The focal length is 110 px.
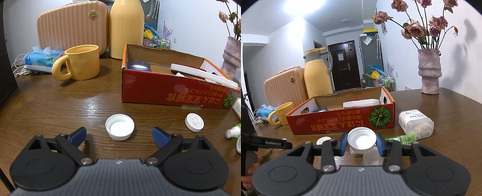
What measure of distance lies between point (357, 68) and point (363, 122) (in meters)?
4.625

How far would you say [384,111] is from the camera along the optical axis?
27.7 cm

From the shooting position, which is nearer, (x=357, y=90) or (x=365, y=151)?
(x=365, y=151)

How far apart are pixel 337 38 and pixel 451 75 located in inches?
189.67

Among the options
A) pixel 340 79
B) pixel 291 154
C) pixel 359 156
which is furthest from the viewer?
pixel 340 79

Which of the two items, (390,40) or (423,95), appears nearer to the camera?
(423,95)

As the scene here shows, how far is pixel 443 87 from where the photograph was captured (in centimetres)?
62.1

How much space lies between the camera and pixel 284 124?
15.98 inches

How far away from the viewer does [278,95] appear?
1.729 feet

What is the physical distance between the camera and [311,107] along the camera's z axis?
1.556 ft

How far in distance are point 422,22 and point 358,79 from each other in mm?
4466

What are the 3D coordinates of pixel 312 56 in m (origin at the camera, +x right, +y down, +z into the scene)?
(-0.258, -0.273, 0.493)

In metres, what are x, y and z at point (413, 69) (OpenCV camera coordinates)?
(0.600, -0.460, 1.154)

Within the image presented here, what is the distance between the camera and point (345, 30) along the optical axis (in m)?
3.782

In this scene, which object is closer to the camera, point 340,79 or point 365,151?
point 365,151

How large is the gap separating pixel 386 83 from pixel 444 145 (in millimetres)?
1881

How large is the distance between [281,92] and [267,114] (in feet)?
0.508

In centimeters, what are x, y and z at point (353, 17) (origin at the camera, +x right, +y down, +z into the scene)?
(-29.2, -308.7, 281.4)

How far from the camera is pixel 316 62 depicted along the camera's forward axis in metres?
0.507

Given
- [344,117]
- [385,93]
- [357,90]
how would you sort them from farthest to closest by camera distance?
[357,90]
[385,93]
[344,117]

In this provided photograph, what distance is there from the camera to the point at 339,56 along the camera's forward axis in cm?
439.4

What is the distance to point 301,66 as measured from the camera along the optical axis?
2.444m

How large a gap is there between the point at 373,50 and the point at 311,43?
1.938 meters
